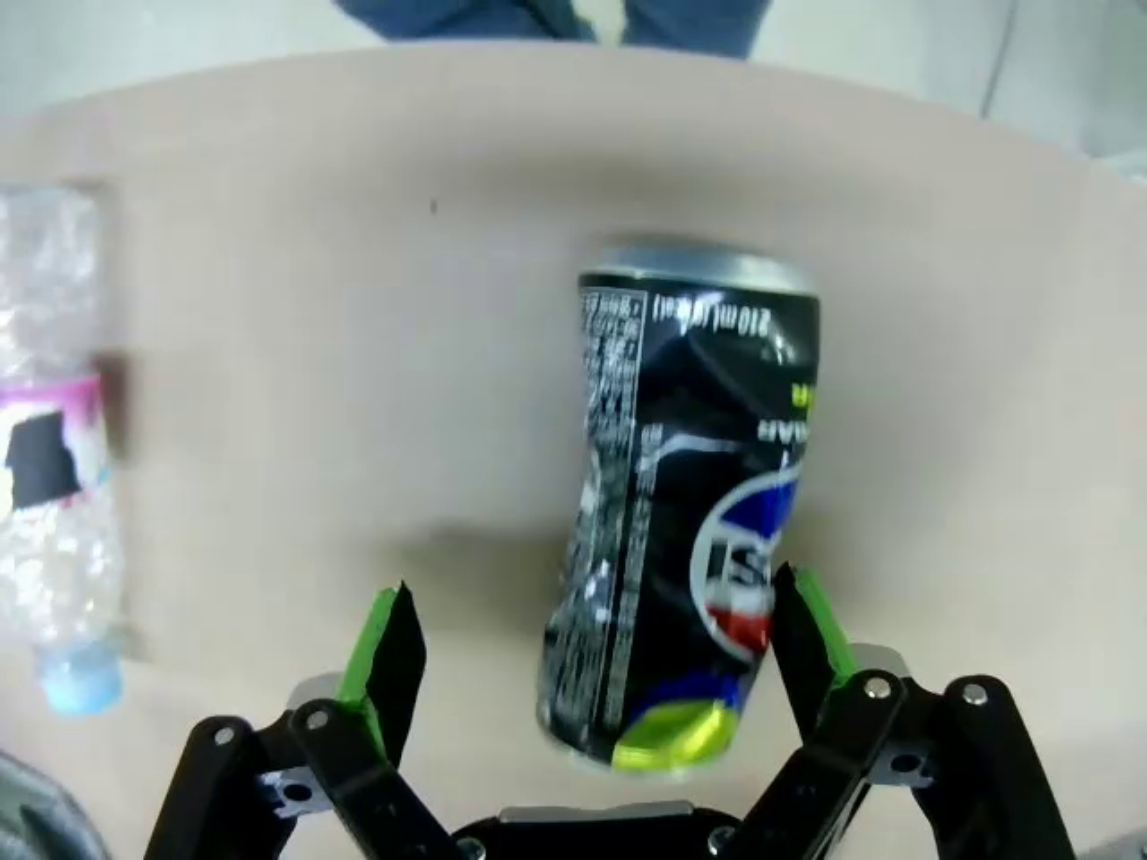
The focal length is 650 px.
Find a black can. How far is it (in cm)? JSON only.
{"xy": [703, 335], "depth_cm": 11.4}
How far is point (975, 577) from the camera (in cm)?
16.8
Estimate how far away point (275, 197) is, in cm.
16.1
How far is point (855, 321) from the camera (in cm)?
15.7
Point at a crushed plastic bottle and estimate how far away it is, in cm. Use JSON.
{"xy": [61, 556], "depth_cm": 15.0}
